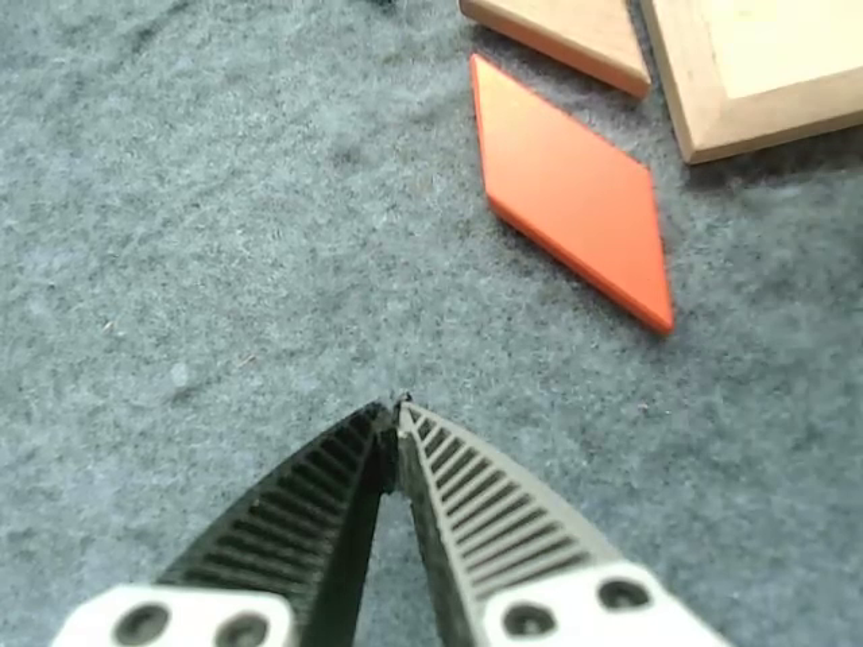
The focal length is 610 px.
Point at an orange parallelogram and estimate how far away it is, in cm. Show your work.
Location: (573, 189)
Endpoints: (534, 243), (609, 141)
Apparent span = sqrt((609 - 534)^2 + (243 - 141)^2) = 127 px
Actual span: about 2.7 cm
Distance = focal length * actual span / apparent span = 610 * 2.7 / 127 = 13.0 cm
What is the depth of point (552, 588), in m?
0.075
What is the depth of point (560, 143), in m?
0.132
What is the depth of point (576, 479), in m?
0.133
